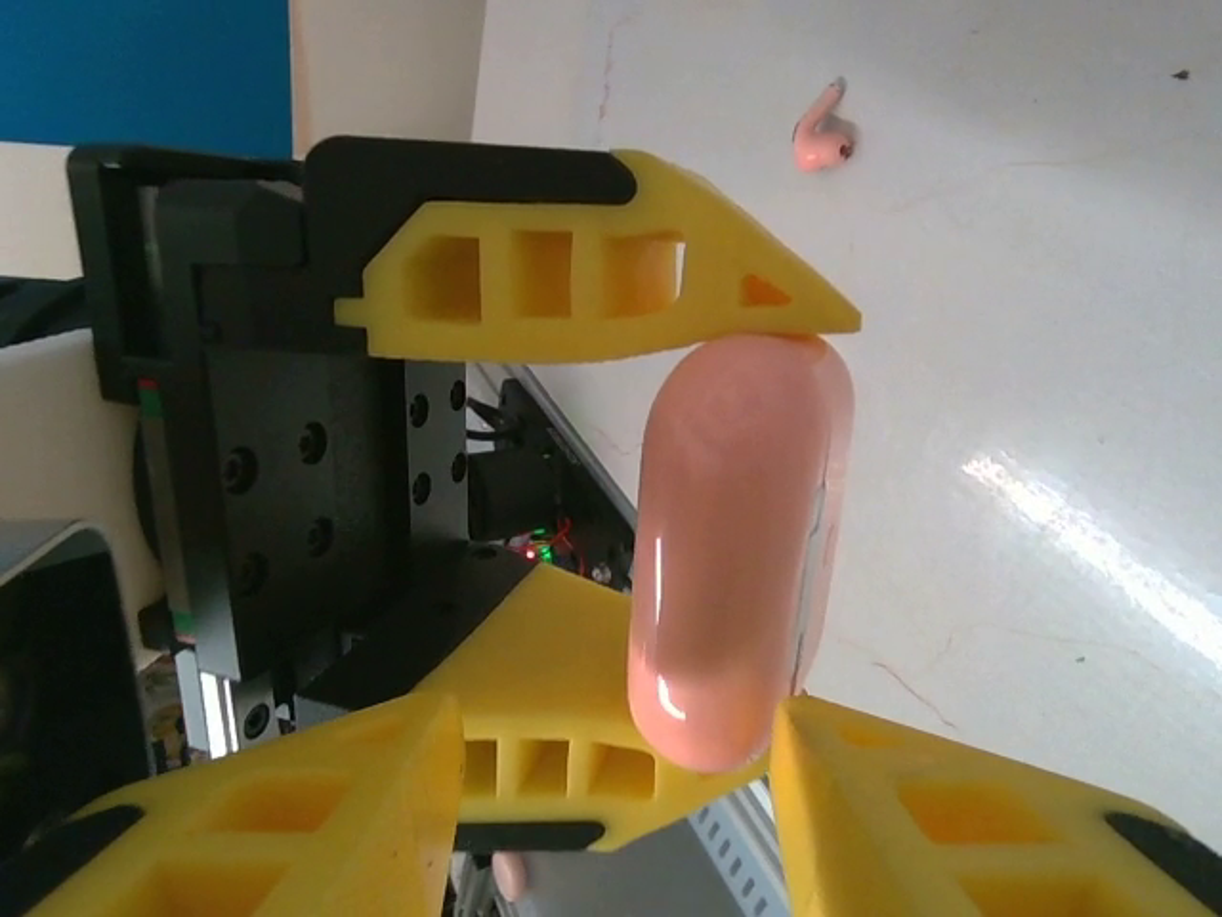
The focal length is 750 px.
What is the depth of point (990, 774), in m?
0.069
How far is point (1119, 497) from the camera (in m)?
0.218
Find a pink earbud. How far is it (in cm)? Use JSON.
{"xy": [821, 148], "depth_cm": 28.5}
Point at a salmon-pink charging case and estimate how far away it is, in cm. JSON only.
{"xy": [749, 428], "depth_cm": 8.6}
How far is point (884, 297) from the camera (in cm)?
28.1
